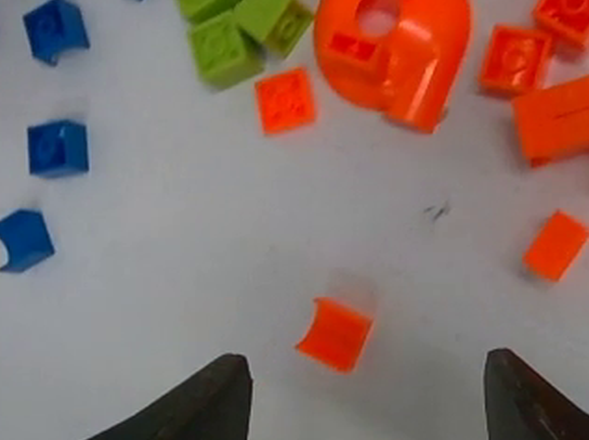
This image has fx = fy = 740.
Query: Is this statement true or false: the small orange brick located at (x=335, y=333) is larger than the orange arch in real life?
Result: false
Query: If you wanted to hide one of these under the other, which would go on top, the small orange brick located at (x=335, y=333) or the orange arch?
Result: the orange arch
